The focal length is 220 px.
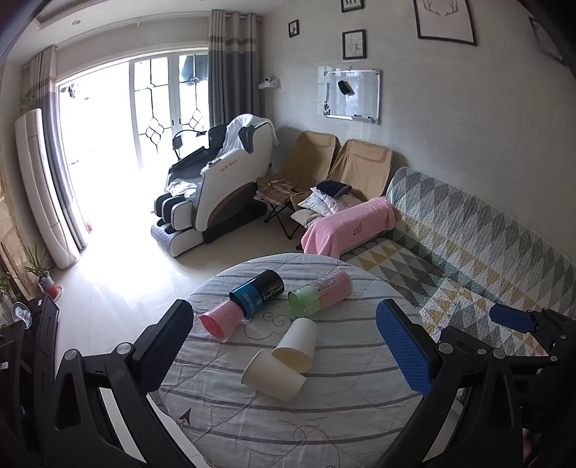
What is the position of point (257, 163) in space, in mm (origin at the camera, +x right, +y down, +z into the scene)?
(-240, -693, 2019)

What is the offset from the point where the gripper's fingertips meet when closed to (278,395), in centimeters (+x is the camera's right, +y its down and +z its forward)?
(-0.7, 20.6, 14.3)

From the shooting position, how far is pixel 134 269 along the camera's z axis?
1.598m

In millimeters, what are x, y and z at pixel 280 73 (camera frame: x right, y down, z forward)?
(-25, -1832, 2009)

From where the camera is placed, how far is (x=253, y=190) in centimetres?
210.3

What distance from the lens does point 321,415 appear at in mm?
267

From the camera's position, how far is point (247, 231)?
2119mm

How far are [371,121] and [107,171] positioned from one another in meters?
2.890

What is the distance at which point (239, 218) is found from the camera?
210.9 cm

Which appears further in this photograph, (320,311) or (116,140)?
(116,140)

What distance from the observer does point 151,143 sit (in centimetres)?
216.3

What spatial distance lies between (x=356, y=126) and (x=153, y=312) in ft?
6.716

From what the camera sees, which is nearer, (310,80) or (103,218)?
(310,80)

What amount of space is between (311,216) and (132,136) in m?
2.318

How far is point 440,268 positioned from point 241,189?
1.693m

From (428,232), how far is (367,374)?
42.68 inches

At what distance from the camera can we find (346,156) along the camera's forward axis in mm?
1671

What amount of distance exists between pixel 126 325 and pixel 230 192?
1350 mm

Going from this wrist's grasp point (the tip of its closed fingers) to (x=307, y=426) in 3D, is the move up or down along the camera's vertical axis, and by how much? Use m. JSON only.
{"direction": "down", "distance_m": 0.262}

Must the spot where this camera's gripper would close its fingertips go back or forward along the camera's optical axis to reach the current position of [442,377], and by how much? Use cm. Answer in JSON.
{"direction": "back", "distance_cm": 8.2}

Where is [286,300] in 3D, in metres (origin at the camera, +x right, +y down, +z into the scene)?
(0.009, 0.144, 0.493)

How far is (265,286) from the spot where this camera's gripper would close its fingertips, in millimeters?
334

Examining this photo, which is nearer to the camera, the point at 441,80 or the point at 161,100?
the point at 441,80

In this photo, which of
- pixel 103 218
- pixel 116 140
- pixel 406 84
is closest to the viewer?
pixel 406 84

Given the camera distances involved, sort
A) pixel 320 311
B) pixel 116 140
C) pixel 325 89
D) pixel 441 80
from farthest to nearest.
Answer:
pixel 116 140 > pixel 325 89 > pixel 441 80 > pixel 320 311

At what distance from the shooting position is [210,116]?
220.2cm

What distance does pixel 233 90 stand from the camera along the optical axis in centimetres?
218.2
